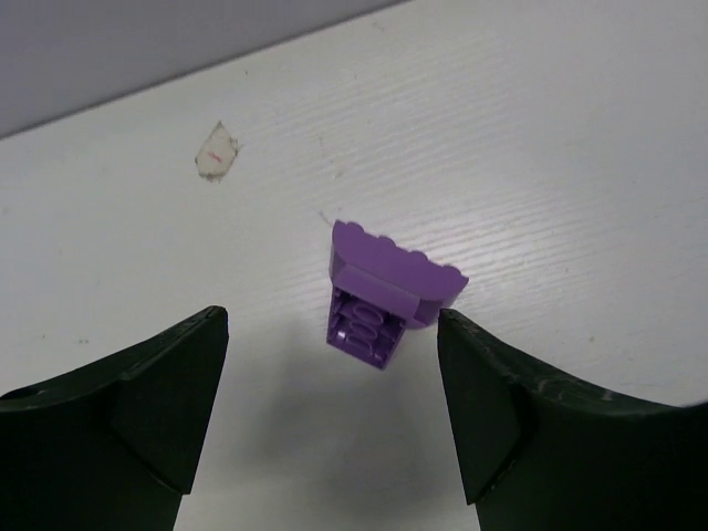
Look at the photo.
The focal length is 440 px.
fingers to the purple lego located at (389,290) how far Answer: about 3.3 cm
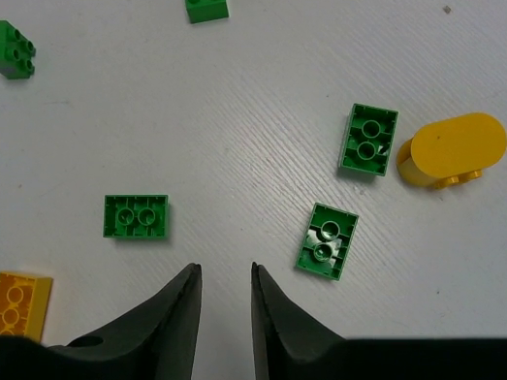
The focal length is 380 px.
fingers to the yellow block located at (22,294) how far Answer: about 20.7 cm
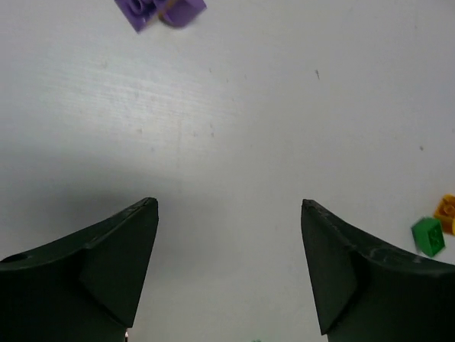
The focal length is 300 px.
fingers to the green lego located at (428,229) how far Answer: about 38.1 cm
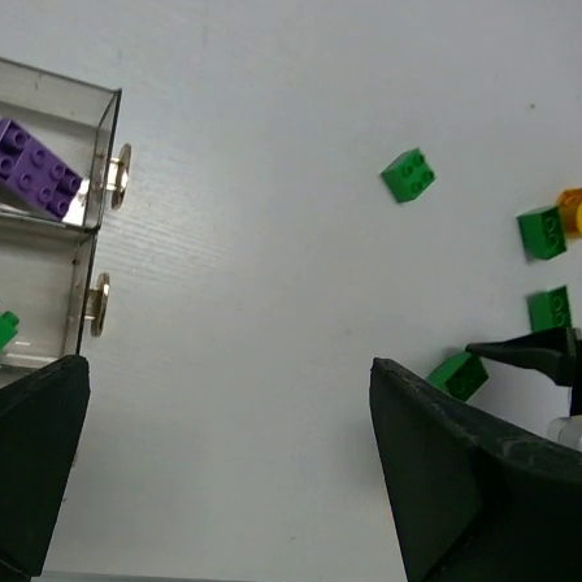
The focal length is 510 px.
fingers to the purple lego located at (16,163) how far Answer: about 20.3 cm
